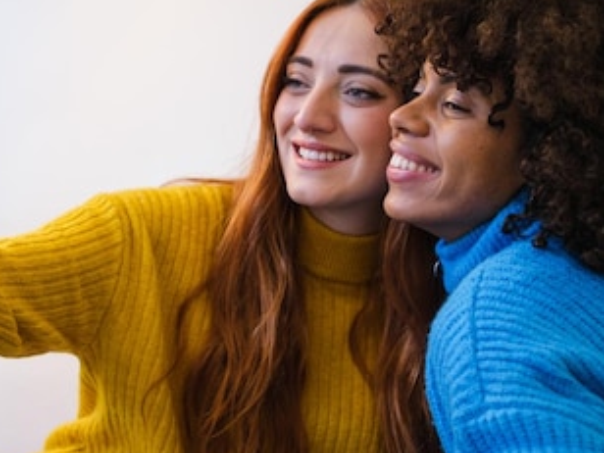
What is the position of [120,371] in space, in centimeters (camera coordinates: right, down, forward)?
(-21, 17, 154)

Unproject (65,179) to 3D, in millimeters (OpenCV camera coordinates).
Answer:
(-437, -87, 2407)

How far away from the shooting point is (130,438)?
157cm

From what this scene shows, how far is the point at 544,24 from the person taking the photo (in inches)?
47.9

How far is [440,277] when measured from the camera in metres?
1.61

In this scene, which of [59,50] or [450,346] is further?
[59,50]

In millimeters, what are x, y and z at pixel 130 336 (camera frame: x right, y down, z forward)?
(-202, 130, 1538)

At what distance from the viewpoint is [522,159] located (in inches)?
50.4

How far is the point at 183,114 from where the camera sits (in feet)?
7.63

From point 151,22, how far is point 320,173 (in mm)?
900

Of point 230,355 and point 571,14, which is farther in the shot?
point 230,355

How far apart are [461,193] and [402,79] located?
0.74 ft

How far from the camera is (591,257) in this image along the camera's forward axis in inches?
46.4

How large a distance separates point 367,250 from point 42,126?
1.01 m

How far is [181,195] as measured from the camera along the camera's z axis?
1.62 m

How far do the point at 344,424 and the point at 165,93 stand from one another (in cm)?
97

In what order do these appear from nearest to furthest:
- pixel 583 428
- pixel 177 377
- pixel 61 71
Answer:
1. pixel 583 428
2. pixel 177 377
3. pixel 61 71

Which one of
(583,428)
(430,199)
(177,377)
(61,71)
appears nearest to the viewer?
(583,428)

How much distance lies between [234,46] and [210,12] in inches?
3.1

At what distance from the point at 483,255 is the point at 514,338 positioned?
0.63 ft

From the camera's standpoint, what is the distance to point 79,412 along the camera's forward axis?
1688 millimetres

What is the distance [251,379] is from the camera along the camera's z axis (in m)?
1.52

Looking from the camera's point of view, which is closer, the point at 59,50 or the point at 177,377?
the point at 177,377
